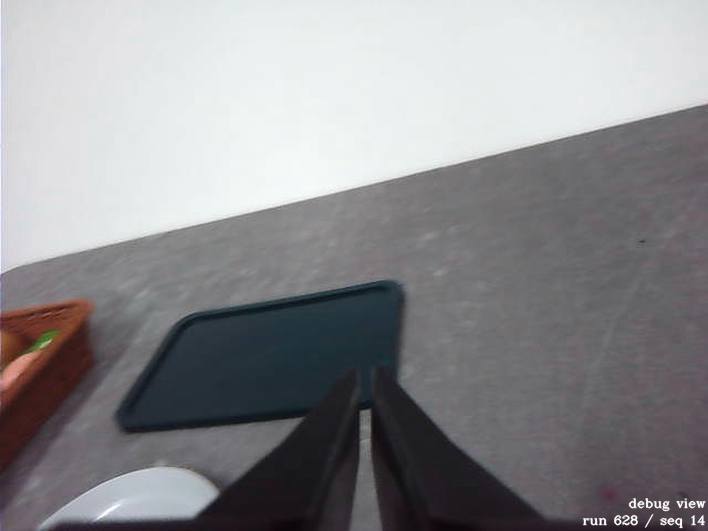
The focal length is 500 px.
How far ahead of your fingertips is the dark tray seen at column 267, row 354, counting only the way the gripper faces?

31.1 centimeters

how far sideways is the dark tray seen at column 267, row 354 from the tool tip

Left 9.2 centimeters

